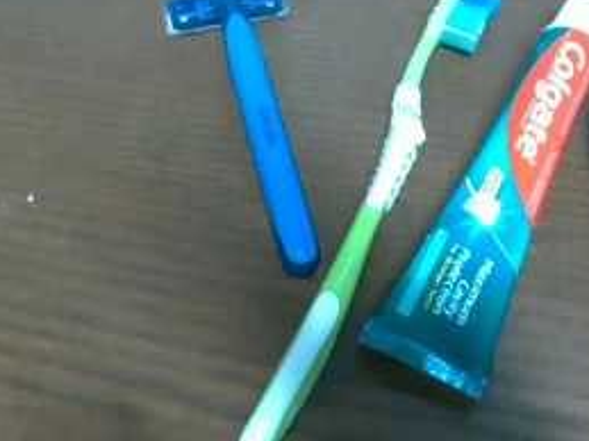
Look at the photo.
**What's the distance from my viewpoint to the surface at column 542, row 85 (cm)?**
22.4 centimeters

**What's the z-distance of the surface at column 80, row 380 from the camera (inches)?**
7.5 inches

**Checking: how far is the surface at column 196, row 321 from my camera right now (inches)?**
7.9 inches

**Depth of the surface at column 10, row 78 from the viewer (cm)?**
25.0 centimeters

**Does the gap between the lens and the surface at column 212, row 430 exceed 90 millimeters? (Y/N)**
Y

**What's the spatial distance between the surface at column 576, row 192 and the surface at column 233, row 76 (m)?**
0.113 meters

